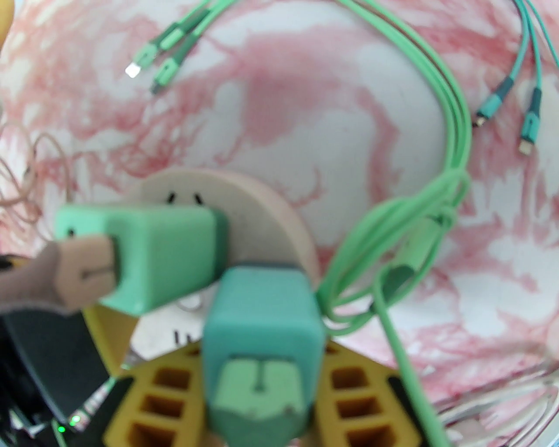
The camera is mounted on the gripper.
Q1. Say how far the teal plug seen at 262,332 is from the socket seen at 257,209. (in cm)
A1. My estimate is 5.0 centimeters.

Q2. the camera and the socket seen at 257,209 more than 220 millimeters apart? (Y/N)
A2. N

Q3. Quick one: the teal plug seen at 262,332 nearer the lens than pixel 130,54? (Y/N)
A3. Y

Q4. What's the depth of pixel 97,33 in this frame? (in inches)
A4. I'd estimate 6.0 inches.

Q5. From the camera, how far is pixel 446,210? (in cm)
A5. The camera is 9.4 centimeters from pixel 446,210.

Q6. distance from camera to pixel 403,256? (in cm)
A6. I'd estimate 9.7 centimeters.

